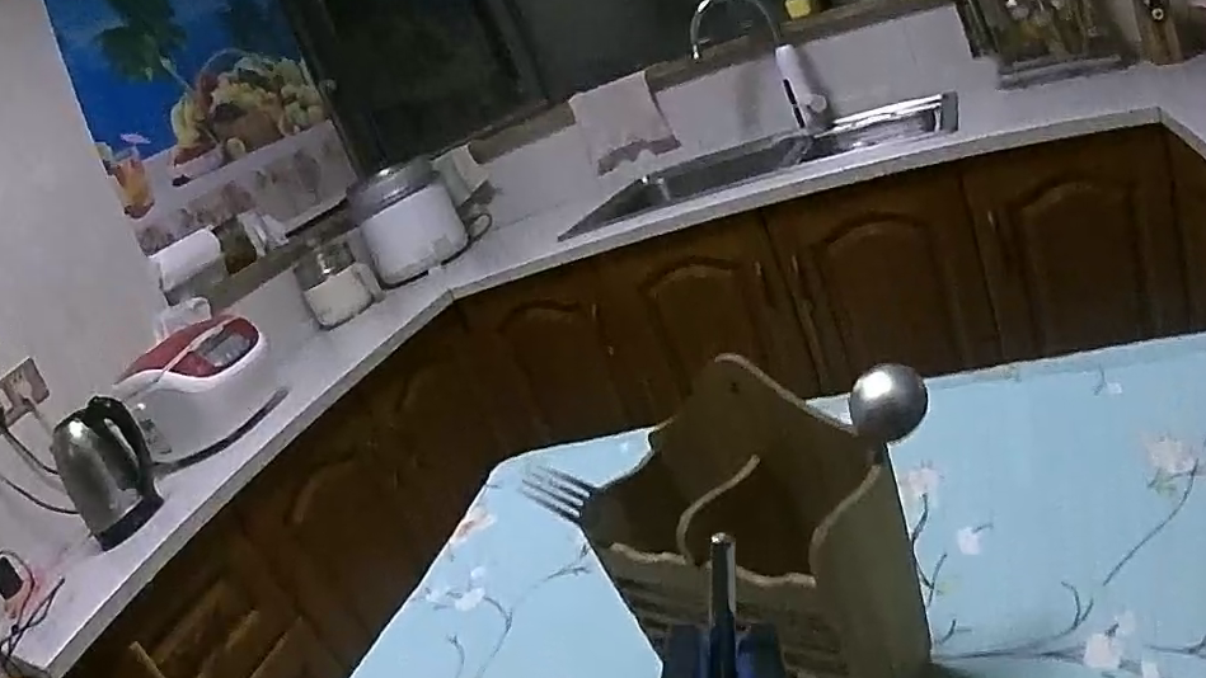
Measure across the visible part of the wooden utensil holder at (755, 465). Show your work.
Actual span ≈ 18.2 cm
Edge pixels: (640, 464), (927, 654)
Span in pixels = √((927 − 640)² + (654 − 464)²) = 344 px
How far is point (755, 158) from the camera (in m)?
1.599
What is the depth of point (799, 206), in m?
1.294
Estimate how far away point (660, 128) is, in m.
1.815
